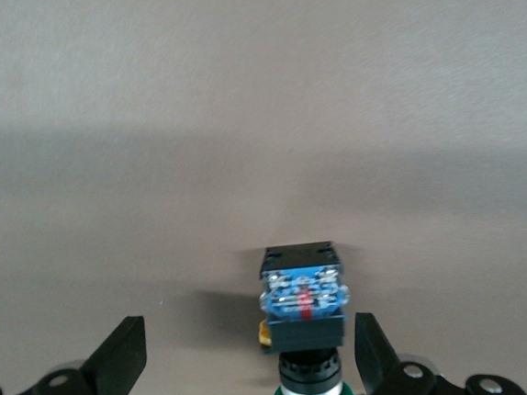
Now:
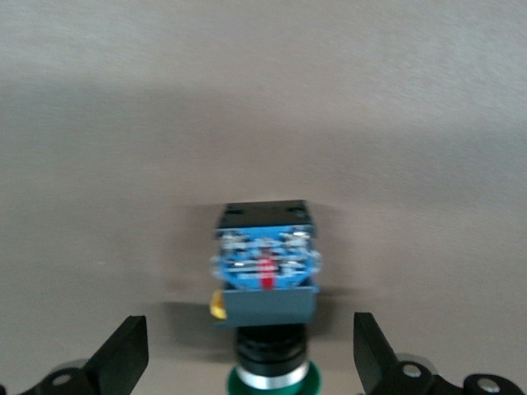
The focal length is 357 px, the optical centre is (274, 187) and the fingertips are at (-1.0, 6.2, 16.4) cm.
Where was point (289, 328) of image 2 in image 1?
[326, 351]
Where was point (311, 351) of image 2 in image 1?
[344, 370]
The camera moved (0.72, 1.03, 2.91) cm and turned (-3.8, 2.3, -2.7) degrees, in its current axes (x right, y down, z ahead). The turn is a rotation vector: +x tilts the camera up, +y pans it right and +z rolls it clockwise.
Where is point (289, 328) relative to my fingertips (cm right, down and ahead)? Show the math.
In image 1: (326, 351)
Lens distortion: small
With the camera's turn undone = (326, 351) rotated by (3.8, -2.3, 2.7) degrees = (303, 324)
Disparity in x = 303 - 289 = 14 px
Pixels from centre = 303 - 274 = 29 px
Depth = (focal length * move right - pixels from centre * move ahead) / disparity = (357 * 0.72 - 29 * 2.91) / 14 = (257.04 - 84.39) / 14 = 172.65 / 14 = 12.3 cm
Right of the camera = (x - centre x) * depth / focal length = (289 - 274) * 12.3 / 357 = 0.5 cm
Down from the camera = (y - centre y) * depth / focal length = (328 - 187) * 12.3 / 357 = 4.9 cm
Offset = (right, down, depth) - fingertips = (0.5, 4.9, 12.3) - (-1.0, 6.2, 16.4) = (1.5, -1.3, -4.1) cm
Between the fingers? maybe
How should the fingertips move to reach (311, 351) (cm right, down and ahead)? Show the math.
In image 1: (344, 370)
Lens distortion: small
With the camera's turn undone = (344, 370) rotated by (3.8, -2.3, 2.7) degrees = (319, 343)
Disparity in x = 319 - 311 = 8 px, too small to triangulate
Depth: about 16.3 cm
Right of the camera = (x - centre x) * depth / focal length = (311 - 274) * 16.3 / 357 = 1.7 cm
Down from the camera = (y - centre y) * depth / focal length = (351 - 187) * 16.3 / 357 = 7.5 cm
Offset = (right, down, depth) - fingertips = (1.7, 7.5, 16.3) - (-1.0, 6.2, 16.4) = (2.7, 1.3, -0.1) cm
Between the fingers? maybe
